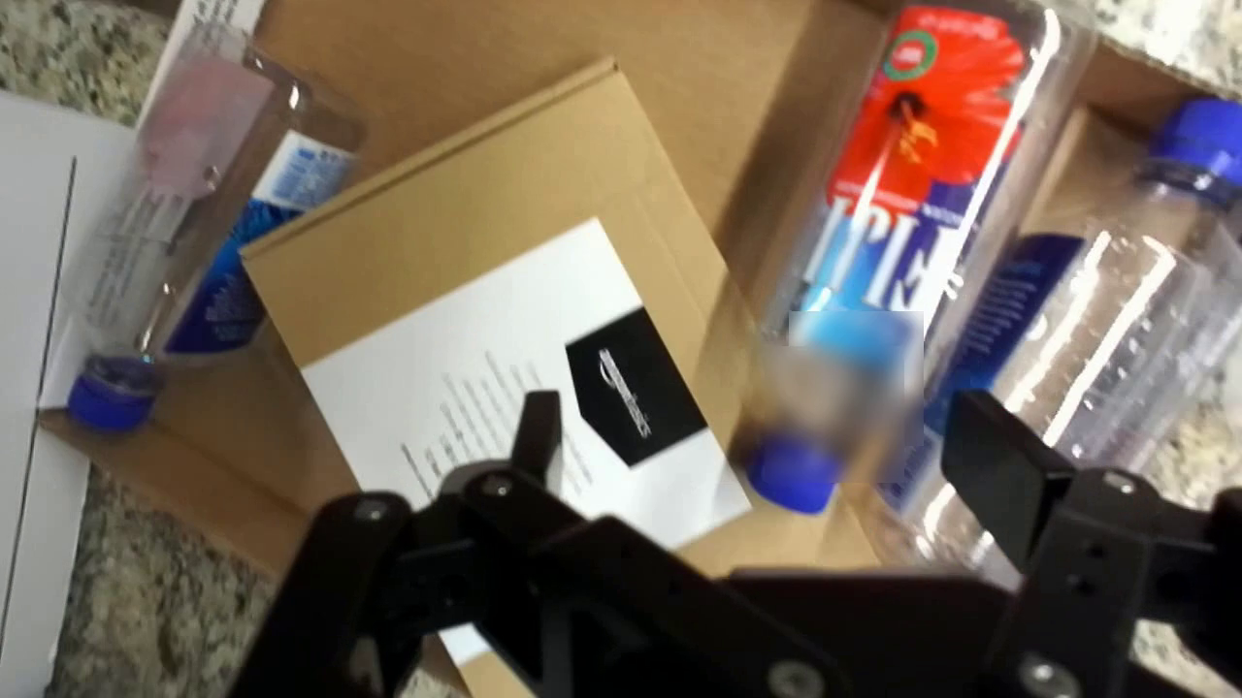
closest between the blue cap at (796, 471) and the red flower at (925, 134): the red flower
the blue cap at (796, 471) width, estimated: 31 mm
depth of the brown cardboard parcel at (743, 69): 287 mm
